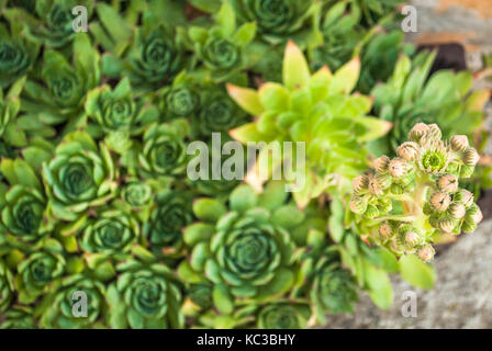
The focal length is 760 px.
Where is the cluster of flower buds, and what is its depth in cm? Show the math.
Position in the image: (418, 192)
Edges: (375, 238), (467, 138)
Span in the image = √((467 - 375)² + (238 - 138)²) = 136 px
Actual span ≈ 6.3 cm
Depth = focal length × actual span / span in the image = 760 × 6.3 / 136 = 35.2 cm
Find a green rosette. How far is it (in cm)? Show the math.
Position in the image: (243, 246)
Edges: (213, 302), (284, 192)
Span in the image = √((284 - 213)² + (302 - 192)²) = 131 px
Actual span ≈ 7.5 cm
Depth = focal length × actual span / span in the image = 760 × 7.5 / 131 = 43.5 cm
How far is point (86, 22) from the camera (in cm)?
45.9
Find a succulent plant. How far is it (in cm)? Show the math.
Position in the image: (312, 121)
Edges: (228, 86), (362, 162)
Span in the image = √((362 - 228)² + (162 - 86)²) = 154 px
Actual span ≈ 8.9 cm
Depth = focal length × actual span / span in the image = 760 × 8.9 / 154 = 43.9 cm
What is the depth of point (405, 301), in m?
0.459
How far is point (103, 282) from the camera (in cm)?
44.1
